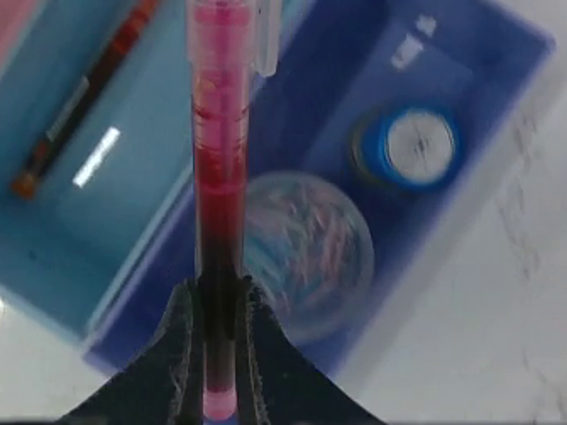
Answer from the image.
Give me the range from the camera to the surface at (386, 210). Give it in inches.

10.3 in.

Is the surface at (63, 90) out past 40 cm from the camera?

No.

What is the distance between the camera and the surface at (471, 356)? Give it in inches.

11.4 in.

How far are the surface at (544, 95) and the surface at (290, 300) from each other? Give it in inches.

5.5 in.

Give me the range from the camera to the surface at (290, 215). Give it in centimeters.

24.1 cm.

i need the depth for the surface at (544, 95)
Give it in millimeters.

282 mm.

